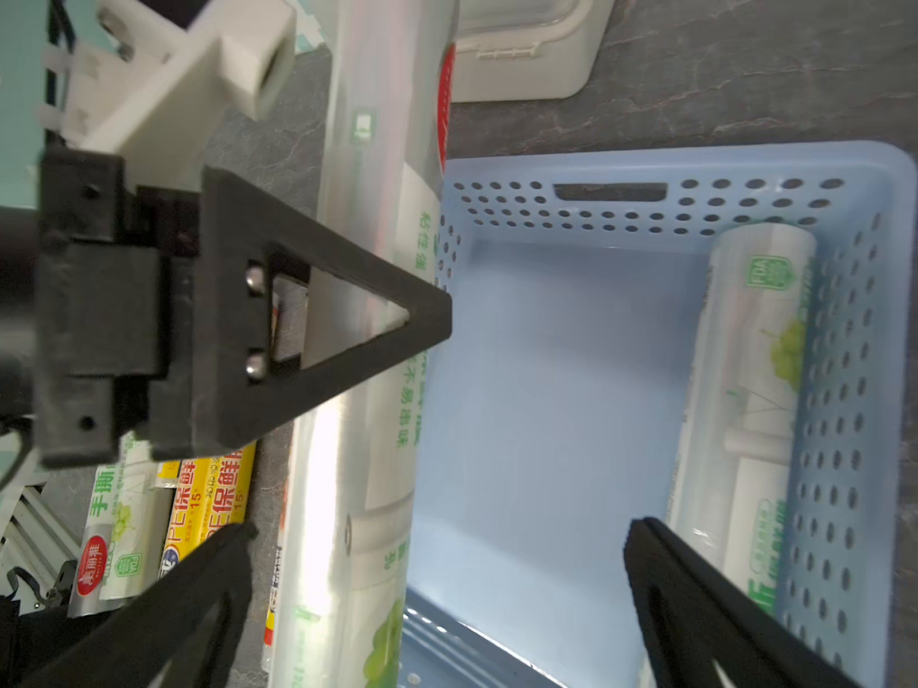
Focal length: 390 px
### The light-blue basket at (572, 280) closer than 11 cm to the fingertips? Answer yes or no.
No.

